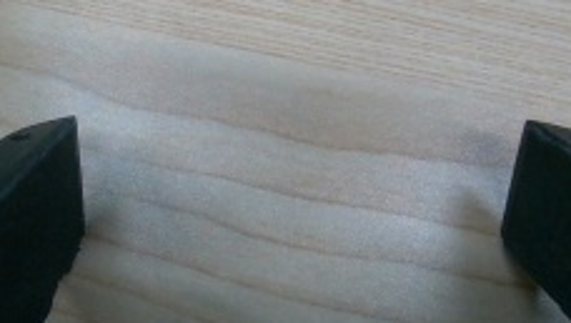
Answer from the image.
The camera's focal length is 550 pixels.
How far from the camera would you say point (241, 56) is? (Unit: cm) Answer in JSON. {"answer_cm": 11.8}
Is point (507, 306) more than 4.5 cm from where the picture was taken? Answer in JSON. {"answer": true}
Which is the more faraway one, point (73, 176) or point (454, 41)? Answer in JSON. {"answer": "point (454, 41)"}
Between point (494, 128) and point (241, 56), how far is it? (Unit: cm) Answer in JSON. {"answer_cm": 5.5}
Give me the direct distance from point (256, 201) to point (73, 176). (Unit: cm) Answer in JSON. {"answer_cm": 3.5}
So is point (321, 68) further from the camera than 24 cm, would you say? Answer in JSON. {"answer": false}
